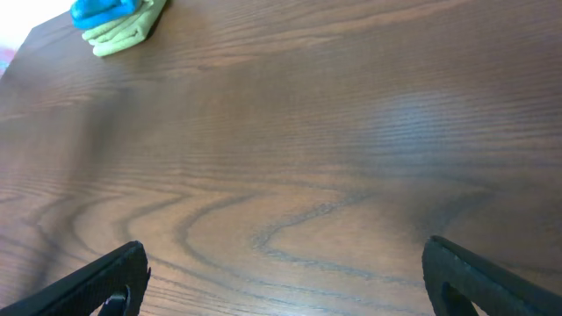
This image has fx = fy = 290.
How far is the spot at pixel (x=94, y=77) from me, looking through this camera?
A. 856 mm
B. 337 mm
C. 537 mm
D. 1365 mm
C

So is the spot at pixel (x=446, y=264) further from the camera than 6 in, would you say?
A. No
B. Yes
A

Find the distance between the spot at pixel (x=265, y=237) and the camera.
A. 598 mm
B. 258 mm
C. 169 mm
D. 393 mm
B

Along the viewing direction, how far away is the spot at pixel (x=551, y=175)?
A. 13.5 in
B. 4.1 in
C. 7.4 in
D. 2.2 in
C

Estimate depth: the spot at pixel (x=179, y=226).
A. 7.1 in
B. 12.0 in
B

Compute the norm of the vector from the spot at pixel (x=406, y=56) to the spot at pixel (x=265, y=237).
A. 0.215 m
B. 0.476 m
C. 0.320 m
A

